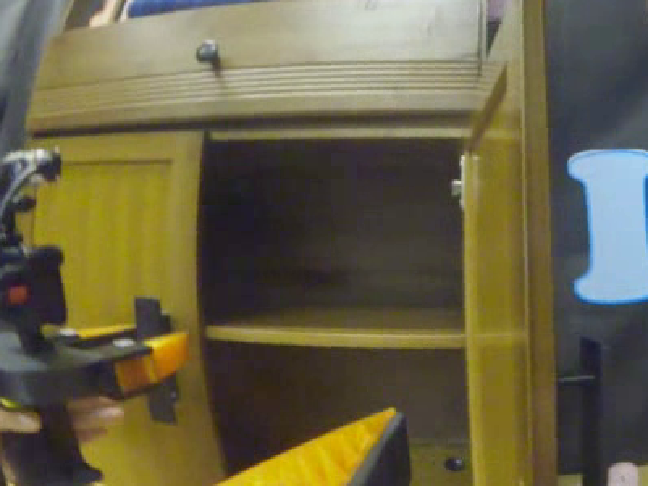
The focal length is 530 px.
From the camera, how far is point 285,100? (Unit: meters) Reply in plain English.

Point 285,100 appears at a camera distance of 0.519 meters.

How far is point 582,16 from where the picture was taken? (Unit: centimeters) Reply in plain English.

The z-distance from the camera to point 582,16 is 86.0 centimeters.

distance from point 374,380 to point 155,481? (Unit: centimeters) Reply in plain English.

Going straight from point 374,380 to point 155,481 covers 47.4 centimeters.

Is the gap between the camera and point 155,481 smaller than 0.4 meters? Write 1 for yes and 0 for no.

0

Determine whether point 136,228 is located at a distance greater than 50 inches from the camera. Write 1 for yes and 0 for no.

0

